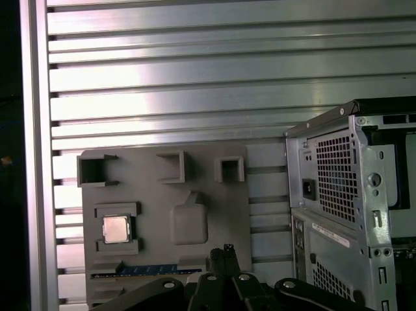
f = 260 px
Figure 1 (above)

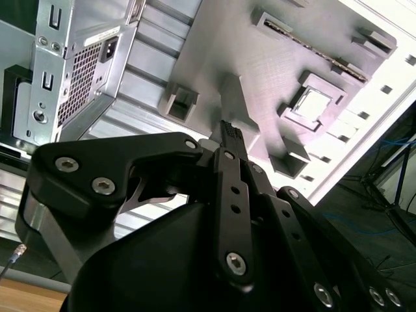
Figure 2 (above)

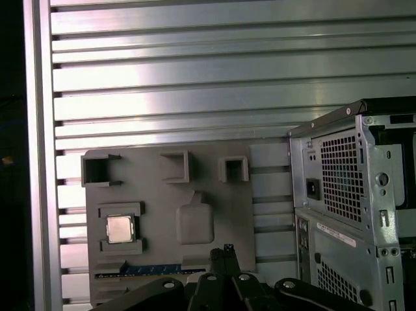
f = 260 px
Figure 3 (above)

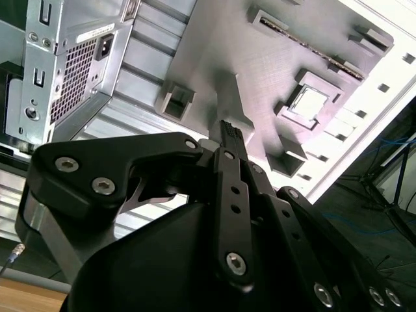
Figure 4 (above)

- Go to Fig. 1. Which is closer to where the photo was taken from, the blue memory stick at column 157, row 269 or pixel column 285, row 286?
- It looks like pixel column 285, row 286 is nearer.
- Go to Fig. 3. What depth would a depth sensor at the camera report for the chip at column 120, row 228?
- That's 32.4cm.
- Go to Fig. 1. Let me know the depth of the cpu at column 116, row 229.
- Around 32.4cm.
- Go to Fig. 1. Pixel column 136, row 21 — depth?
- 35.3cm or so.
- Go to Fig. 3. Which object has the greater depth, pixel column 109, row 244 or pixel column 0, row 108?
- Pixel column 0, row 108 is further away.
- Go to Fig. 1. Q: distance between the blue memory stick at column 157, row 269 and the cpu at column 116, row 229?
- 7.2cm or so.
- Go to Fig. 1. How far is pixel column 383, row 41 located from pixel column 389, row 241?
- Close to 30.9cm.
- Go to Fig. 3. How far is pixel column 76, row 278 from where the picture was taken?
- Roughly 34.0cm.
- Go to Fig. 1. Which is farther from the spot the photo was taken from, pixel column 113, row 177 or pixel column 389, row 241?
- The more distant is pixel column 113, row 177.
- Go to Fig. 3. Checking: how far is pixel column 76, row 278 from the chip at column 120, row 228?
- About 9.8cm, straight-line.
